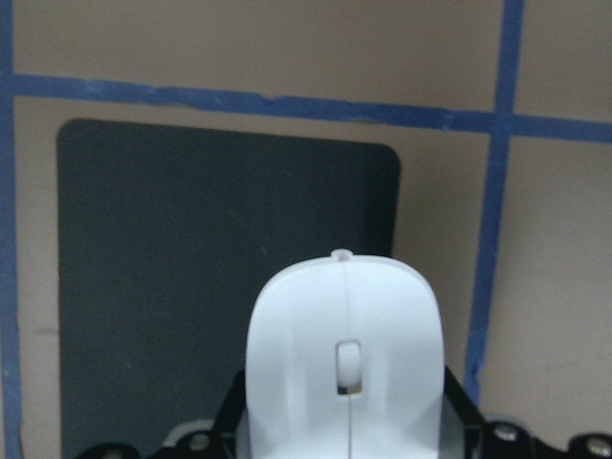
Q: Give the depth of the spot at (168,432) relative to the camera. Reply in plain English.
A: I'd estimate 0.228 metres.
Q: How far apart, point to point, are the spot at (37,421) and the spot at (562,276)? Reply in plain English.
A: approx 0.276 metres
Q: Say the depth of the spot at (371,111). Reply in plain English.
A: The depth is 0.206 metres.
Q: From this vantage point, how far off is the spot at (589,40)? Reply in plain English.
A: About 0.202 metres from the camera.
Q: The spot at (562,276) is less than 0.1 metres from camera, true? (Y/N)
A: N
Q: How far is the spot at (589,40) to the spot at (371,111)? Reply in plain English.
A: They're about 0.105 metres apart.
Q: I need the actual distance from the spot at (438,146) to the spot at (21,329), not the on-screen one. Reply in plain English.
A: roughly 0.222 metres
Q: Give me the depth of the spot at (438,146). Reply in plain English.
A: Estimated at 0.209 metres.
